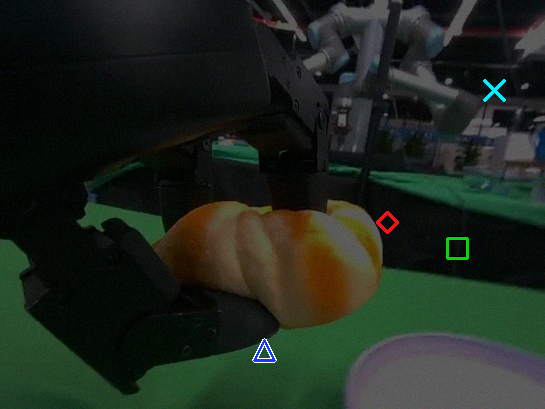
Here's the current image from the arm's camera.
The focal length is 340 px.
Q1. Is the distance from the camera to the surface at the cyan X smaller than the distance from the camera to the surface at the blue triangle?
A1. No

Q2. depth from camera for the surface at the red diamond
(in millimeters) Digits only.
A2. 795

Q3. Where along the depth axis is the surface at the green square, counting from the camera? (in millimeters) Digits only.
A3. 768

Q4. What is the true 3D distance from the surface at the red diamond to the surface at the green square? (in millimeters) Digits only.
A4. 168

